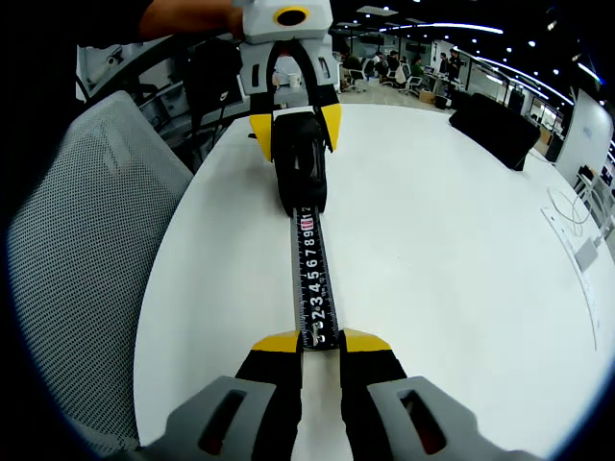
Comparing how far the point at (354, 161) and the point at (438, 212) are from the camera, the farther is the point at (354, 161).
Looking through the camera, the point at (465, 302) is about 12.7 cm away.
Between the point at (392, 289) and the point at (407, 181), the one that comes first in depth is the point at (392, 289).
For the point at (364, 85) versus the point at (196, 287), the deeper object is the point at (364, 85).
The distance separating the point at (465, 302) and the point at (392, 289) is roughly 6.8 cm.
